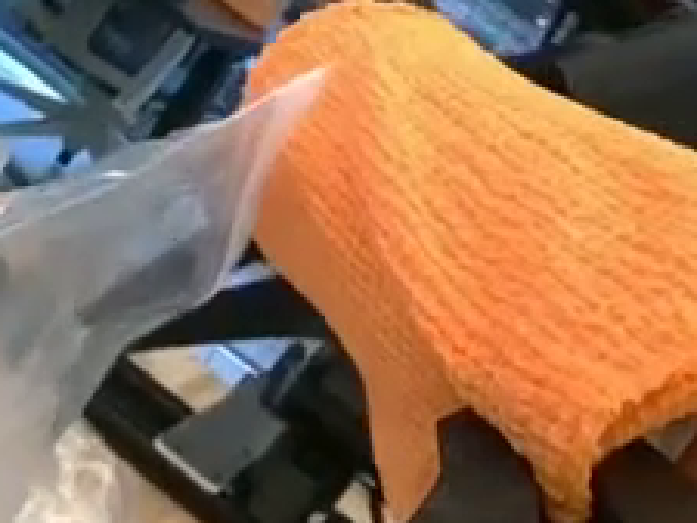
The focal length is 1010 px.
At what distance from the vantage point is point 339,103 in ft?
0.44

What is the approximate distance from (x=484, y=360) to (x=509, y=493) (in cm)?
1.9

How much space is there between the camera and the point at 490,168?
0.12 m

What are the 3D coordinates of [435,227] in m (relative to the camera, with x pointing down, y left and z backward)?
(-0.004, -0.010, -0.113)

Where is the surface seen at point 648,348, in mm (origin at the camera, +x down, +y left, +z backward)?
(8, -28, -92)

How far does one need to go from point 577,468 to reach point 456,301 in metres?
0.03

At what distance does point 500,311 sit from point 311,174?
40 millimetres

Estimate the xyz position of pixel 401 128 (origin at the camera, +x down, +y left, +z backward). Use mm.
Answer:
(-16, -7, -125)

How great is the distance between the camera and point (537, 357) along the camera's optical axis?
0.10 m

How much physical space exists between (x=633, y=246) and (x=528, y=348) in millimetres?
16

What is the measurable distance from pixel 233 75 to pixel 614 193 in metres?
2.20

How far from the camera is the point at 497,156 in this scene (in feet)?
0.38

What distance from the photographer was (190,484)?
2.042ft

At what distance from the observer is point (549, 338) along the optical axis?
9.7 centimetres

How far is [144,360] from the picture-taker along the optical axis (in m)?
0.74

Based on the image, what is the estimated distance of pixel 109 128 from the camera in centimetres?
297.4

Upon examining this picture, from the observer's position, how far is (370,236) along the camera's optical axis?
0.12 meters
